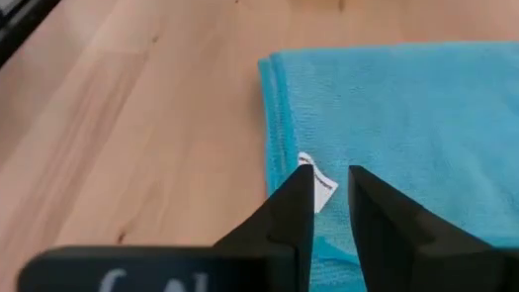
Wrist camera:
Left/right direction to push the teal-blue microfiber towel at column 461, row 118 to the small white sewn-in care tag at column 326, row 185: left.
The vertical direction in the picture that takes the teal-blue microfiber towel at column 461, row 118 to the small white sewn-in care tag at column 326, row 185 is down.
